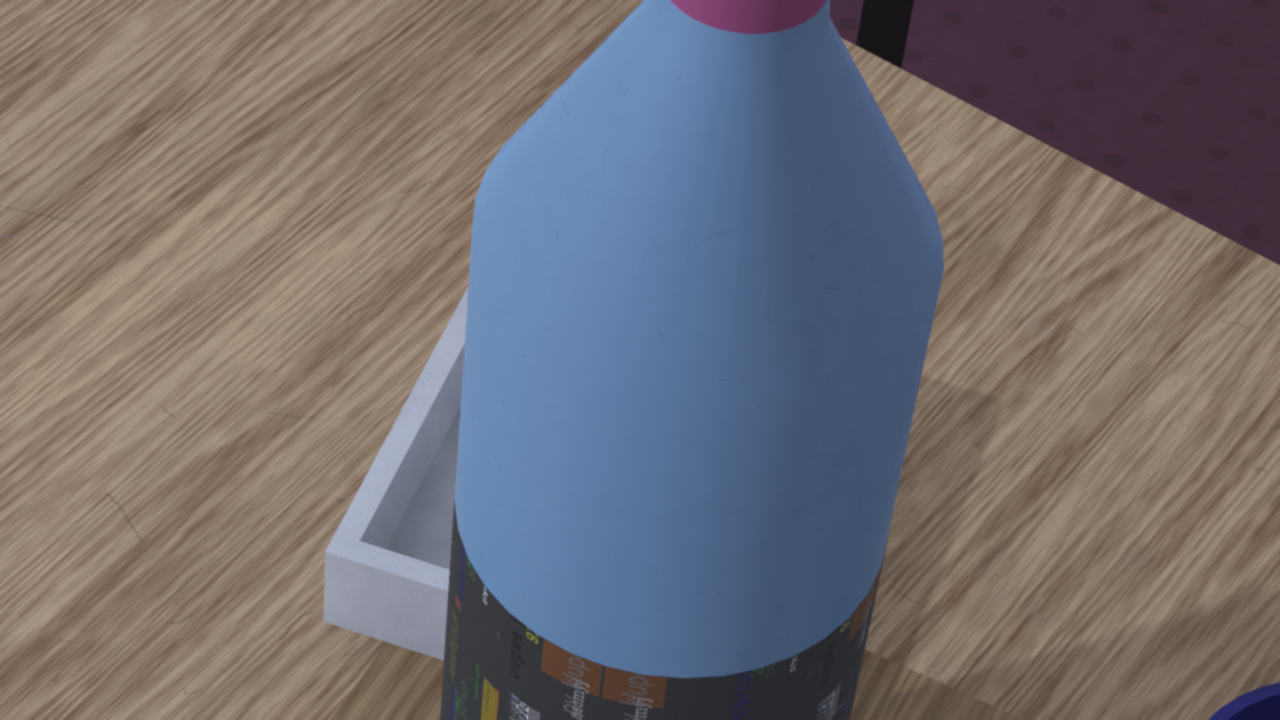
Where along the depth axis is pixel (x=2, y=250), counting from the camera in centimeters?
93.7cm, roughly.
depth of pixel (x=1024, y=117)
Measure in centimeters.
Approximately 211.7cm.
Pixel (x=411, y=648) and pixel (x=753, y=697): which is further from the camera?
Pixel (x=411, y=648) is further away.
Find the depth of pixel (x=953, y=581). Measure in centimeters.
88.4cm or so.
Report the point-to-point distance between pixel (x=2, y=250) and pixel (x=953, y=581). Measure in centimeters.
Looks like 27.7cm.
